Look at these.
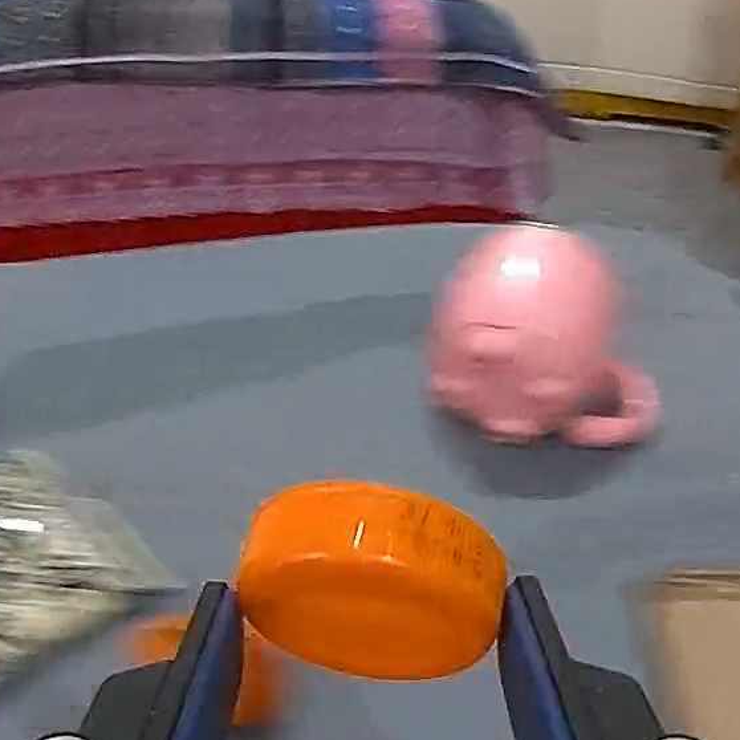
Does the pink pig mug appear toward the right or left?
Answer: right
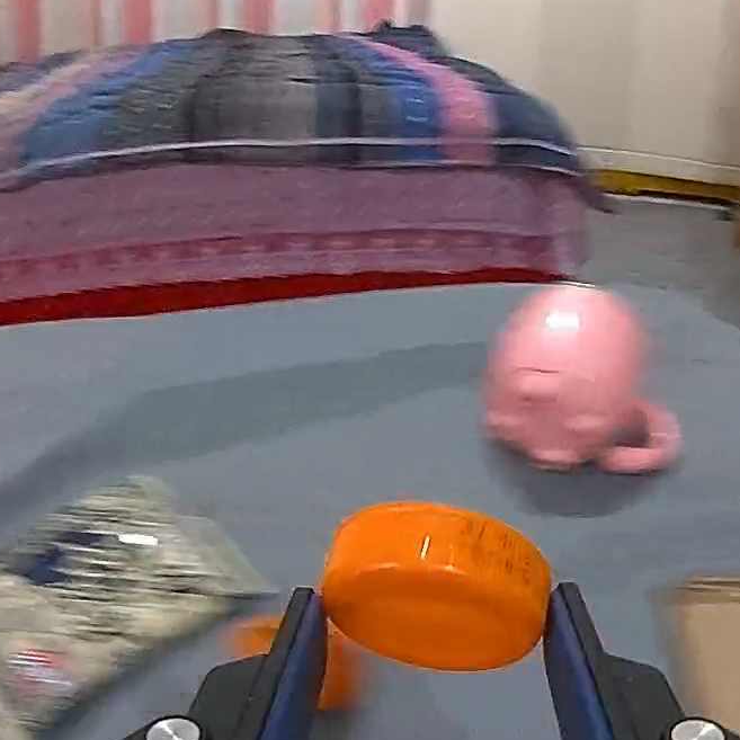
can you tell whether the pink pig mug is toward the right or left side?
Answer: right
